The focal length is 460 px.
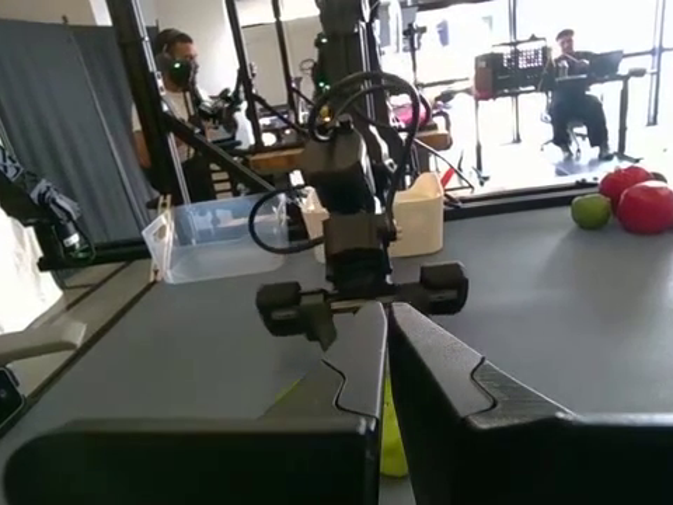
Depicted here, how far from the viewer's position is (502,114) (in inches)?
121.74

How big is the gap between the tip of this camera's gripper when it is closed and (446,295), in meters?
0.288

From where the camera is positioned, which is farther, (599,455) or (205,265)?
(205,265)

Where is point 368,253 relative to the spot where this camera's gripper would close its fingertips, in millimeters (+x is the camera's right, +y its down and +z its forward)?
(11, -18, 273)

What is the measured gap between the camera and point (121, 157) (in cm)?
254.0

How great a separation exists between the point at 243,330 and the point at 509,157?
10.044ft

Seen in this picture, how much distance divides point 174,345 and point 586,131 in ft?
11.184

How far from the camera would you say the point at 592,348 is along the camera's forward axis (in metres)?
0.375

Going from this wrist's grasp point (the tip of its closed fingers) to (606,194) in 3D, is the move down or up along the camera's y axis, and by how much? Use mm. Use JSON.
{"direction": "up", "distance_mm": 99}

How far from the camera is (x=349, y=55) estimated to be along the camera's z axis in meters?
0.443

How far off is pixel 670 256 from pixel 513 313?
213mm

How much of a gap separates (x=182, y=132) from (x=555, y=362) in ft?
2.305

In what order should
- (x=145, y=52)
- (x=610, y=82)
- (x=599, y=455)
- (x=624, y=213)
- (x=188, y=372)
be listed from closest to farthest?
1. (x=599, y=455)
2. (x=188, y=372)
3. (x=624, y=213)
4. (x=145, y=52)
5. (x=610, y=82)

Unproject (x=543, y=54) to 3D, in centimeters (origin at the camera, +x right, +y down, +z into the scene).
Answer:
(139.5, -133.8, 298.3)

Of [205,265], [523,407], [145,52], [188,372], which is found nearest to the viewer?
[523,407]

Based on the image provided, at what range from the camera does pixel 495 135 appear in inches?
123.72

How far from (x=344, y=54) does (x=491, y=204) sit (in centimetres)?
39.1

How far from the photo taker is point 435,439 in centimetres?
7.0

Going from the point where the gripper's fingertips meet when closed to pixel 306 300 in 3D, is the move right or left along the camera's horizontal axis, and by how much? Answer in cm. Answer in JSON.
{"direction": "left", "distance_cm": 4.2}

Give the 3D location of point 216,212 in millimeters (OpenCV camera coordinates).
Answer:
(-193, -64, 741)

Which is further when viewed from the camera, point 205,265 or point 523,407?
point 205,265

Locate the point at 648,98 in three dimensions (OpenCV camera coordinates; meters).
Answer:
(2.281, -1.123, 3.190)

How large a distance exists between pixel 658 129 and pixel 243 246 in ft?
12.241

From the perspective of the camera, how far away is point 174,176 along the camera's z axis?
0.838 m

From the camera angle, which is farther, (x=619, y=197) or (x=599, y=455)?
(x=619, y=197)

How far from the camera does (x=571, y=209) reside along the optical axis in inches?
24.43

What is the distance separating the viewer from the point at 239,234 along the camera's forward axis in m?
0.754
